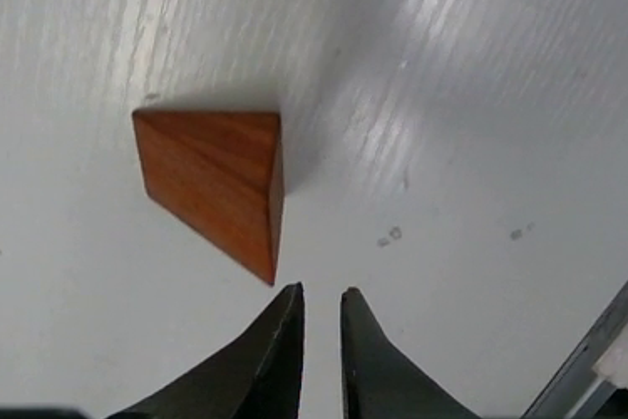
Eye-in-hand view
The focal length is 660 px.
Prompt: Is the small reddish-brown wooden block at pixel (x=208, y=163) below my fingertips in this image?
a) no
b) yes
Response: a

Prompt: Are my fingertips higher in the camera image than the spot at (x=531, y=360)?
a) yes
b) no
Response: a

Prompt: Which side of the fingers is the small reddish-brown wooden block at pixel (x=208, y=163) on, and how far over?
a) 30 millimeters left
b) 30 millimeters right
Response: a

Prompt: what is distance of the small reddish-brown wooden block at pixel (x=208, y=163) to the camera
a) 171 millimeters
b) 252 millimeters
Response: a

